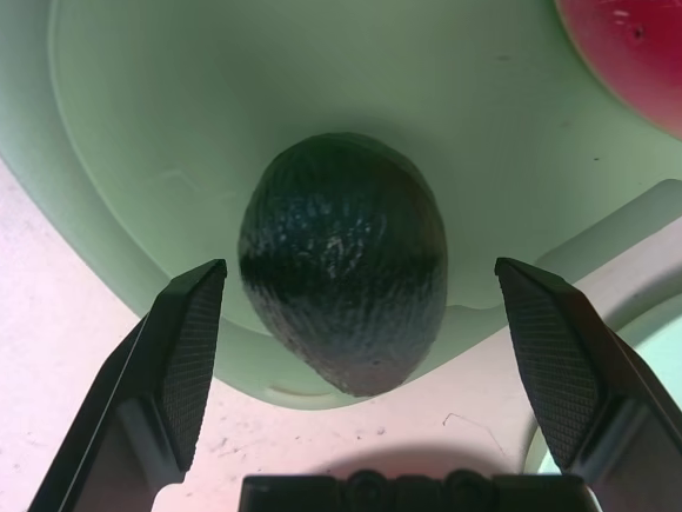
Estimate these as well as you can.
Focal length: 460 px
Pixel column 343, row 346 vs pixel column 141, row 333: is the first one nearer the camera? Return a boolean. false
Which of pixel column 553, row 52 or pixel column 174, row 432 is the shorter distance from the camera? pixel column 174, row 432
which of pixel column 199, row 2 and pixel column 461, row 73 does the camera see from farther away pixel column 461, row 73
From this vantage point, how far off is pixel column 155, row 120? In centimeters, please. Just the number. 13.9
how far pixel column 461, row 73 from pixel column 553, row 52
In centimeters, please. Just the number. 3.4
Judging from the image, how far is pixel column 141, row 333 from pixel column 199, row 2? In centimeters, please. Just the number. 9.8
